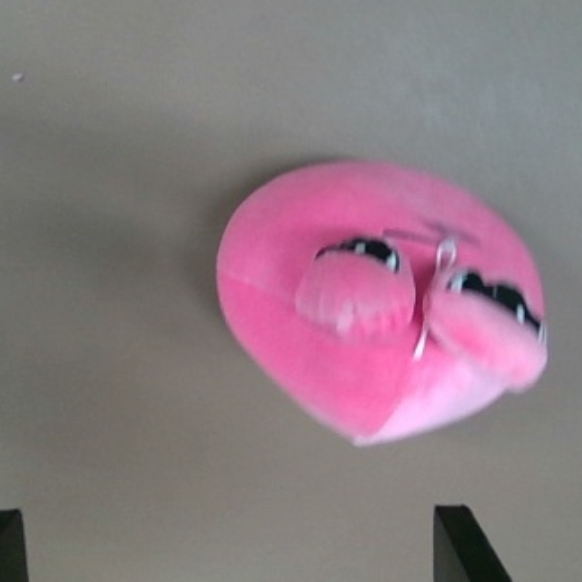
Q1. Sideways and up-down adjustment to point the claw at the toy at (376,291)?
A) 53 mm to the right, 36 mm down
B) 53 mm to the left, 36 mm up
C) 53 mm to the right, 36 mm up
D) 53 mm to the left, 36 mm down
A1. C

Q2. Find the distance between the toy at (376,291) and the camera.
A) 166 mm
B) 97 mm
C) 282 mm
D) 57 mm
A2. C

